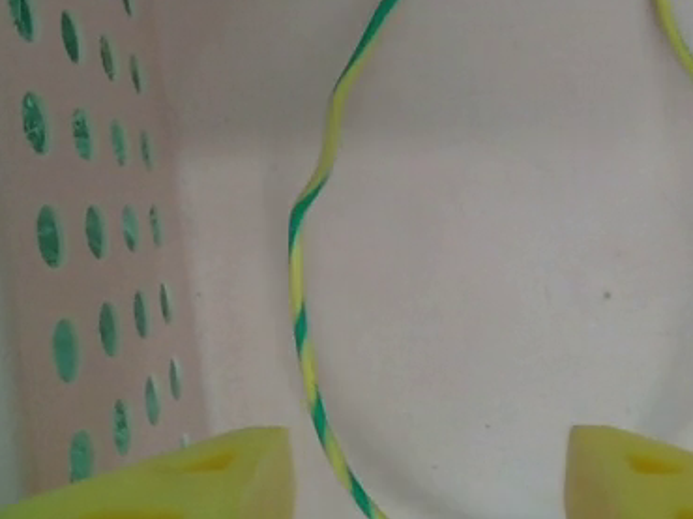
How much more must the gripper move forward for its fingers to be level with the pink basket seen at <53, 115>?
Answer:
2.3 centimetres
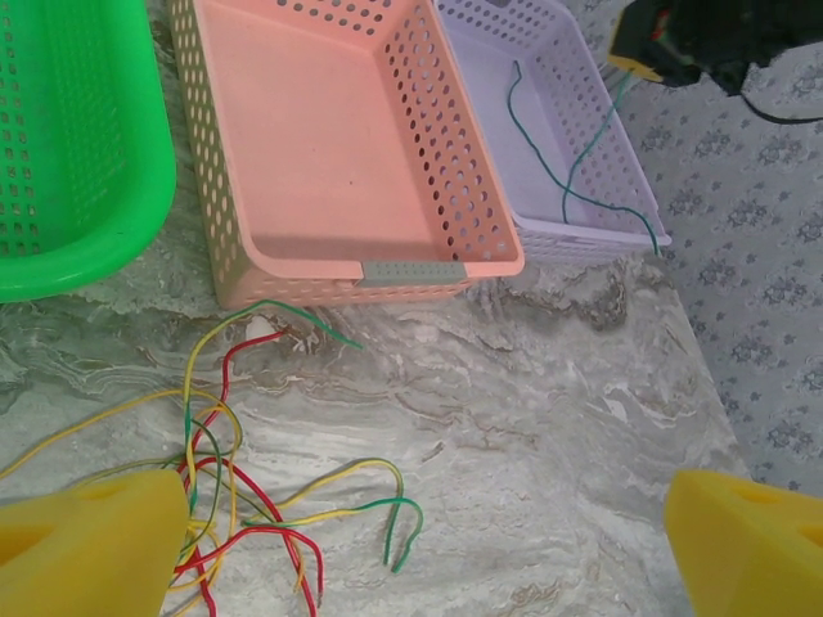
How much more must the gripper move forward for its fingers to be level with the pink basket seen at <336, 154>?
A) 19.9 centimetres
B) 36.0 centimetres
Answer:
B
